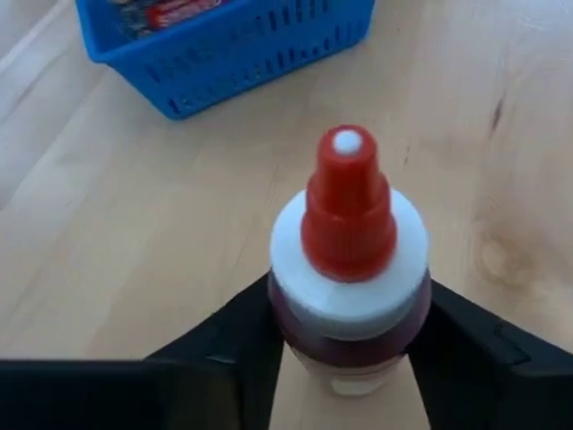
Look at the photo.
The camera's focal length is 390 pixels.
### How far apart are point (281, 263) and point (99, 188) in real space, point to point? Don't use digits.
seven inches

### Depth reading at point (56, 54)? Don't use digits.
eleven inches

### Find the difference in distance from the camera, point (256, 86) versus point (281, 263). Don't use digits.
six inches

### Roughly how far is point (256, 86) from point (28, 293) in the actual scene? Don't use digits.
six inches

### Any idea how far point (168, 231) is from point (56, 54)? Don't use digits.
seven inches

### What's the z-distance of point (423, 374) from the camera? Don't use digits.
three inches

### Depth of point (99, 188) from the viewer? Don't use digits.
eight inches

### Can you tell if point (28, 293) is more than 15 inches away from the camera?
no

